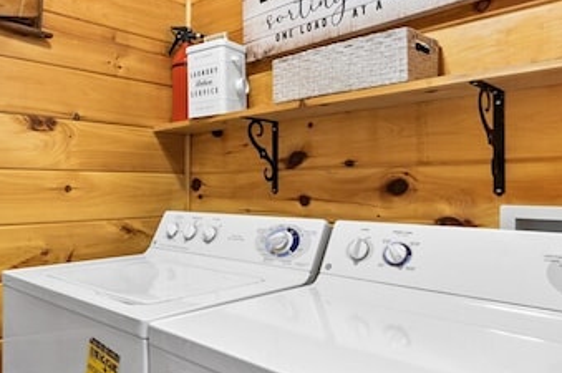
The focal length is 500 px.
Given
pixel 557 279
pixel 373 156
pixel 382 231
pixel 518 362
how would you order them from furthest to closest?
pixel 373 156 → pixel 382 231 → pixel 557 279 → pixel 518 362

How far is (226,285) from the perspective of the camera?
44.2 inches

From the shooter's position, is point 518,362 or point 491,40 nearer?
point 518,362

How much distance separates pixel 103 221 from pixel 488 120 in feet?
3.70

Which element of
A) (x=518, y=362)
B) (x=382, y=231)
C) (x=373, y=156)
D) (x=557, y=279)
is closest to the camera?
(x=518, y=362)

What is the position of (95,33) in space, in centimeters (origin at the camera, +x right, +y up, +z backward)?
(-61, 50, -156)

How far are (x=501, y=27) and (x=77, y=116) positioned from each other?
1.17m

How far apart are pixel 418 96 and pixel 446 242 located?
383 mm

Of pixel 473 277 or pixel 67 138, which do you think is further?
pixel 67 138

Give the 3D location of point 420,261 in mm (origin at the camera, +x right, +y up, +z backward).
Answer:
(275, -153, -1087)

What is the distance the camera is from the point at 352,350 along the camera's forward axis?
0.73 metres

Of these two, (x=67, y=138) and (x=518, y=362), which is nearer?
(x=518, y=362)

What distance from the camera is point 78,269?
1277 millimetres

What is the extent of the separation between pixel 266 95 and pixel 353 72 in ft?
1.62

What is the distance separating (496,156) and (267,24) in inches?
31.1

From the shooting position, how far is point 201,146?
6.05 feet

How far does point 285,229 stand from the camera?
131cm

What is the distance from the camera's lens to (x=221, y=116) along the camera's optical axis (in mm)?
1498

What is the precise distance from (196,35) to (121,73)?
12.2 inches

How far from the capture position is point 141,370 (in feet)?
2.65

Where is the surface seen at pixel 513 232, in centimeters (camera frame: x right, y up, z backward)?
(42, -9, -102)

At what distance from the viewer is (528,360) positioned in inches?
29.1

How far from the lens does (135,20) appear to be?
5.55ft
